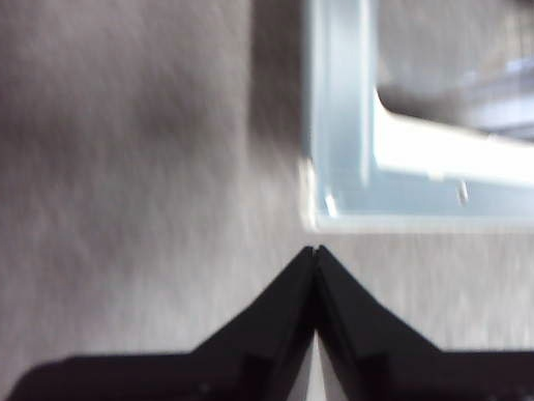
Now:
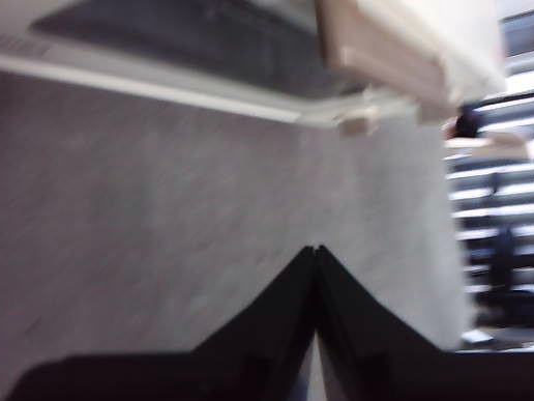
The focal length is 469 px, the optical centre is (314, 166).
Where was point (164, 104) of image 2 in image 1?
out of view
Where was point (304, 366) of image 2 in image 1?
on the gripper
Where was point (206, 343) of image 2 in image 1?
on the gripper
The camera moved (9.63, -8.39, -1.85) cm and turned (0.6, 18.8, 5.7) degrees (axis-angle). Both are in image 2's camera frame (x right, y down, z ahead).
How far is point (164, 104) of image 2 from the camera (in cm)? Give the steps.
In image 1: out of view, so can't triangulate
Estimated depth ≈ 34.1 cm
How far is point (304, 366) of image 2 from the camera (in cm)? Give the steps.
In image 1: it moves with the camera, so can't triangulate
Estimated depth ≈ 10.7 cm
